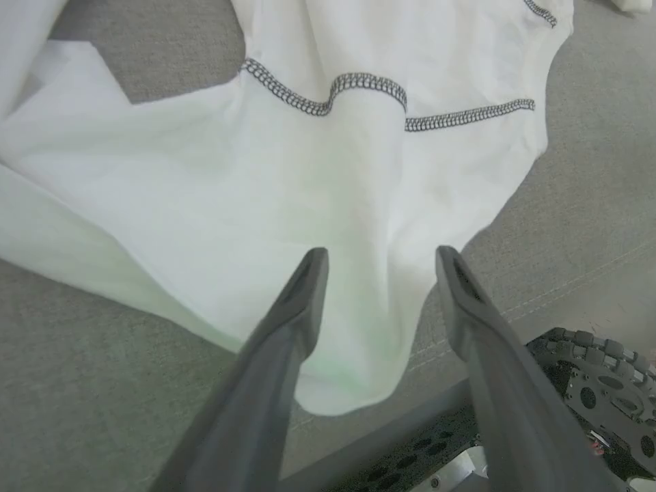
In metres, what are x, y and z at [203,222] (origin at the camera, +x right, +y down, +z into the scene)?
(-0.050, -0.010, 0.141)

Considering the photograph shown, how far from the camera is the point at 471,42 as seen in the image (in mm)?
201

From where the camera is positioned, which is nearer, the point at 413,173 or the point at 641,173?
the point at 413,173

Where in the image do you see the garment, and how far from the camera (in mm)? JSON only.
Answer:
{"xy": [289, 206], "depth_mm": 151}

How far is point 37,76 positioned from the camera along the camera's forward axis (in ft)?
0.434

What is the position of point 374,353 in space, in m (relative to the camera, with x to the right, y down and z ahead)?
(0.020, 0.045, 0.138)

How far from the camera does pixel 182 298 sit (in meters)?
0.127

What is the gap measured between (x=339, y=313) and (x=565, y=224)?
6.11 inches

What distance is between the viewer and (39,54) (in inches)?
5.33

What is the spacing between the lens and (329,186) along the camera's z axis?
0.150 metres

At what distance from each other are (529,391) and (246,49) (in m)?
0.176

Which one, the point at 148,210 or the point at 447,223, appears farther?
the point at 447,223

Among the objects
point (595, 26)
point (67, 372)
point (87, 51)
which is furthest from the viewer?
point (595, 26)

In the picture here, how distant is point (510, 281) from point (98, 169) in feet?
0.630

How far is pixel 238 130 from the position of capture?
0.495 feet

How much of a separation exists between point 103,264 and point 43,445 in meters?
0.059

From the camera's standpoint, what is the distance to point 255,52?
0.522 ft

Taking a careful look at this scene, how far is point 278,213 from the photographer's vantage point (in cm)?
15.0
